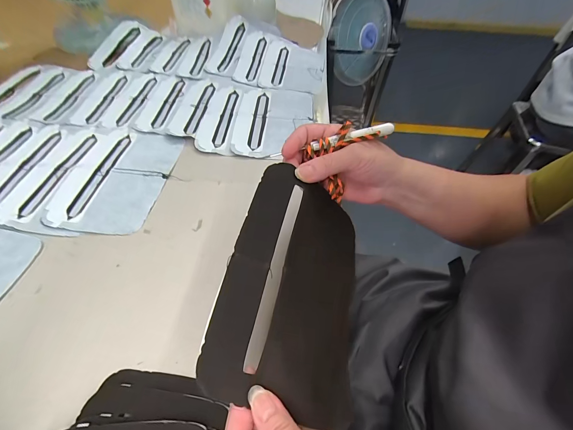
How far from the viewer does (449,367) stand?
251mm

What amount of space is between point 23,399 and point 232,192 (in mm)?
283

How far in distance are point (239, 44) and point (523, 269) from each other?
697mm

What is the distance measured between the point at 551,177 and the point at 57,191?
1.922 ft

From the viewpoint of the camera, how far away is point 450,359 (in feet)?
0.84

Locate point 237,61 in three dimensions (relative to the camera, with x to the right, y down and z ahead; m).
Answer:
(-0.110, -0.345, 0.636)

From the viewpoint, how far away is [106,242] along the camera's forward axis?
1.120ft

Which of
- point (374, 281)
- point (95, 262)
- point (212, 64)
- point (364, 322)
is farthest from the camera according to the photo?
point (212, 64)

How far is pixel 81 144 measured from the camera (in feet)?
1.48

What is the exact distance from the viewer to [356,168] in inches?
10.54

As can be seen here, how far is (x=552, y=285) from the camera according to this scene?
204 mm

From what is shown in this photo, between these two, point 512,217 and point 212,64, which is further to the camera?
point 212,64

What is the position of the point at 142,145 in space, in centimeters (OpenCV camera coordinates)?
(-22.6, -10.9, 44.6)

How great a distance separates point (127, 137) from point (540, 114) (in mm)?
1309

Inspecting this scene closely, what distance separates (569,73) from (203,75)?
3.893ft

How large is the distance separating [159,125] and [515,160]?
125.3cm

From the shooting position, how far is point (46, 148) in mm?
446

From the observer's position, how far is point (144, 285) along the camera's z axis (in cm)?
30.7

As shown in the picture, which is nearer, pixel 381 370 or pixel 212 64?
pixel 381 370

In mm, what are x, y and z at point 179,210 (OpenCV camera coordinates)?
(-142, -6, 376)

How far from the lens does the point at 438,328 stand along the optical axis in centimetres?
38.7

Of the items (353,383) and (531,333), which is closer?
(531,333)

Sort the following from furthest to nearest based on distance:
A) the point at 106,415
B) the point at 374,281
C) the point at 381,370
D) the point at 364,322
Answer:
the point at 374,281 > the point at 364,322 > the point at 381,370 > the point at 106,415
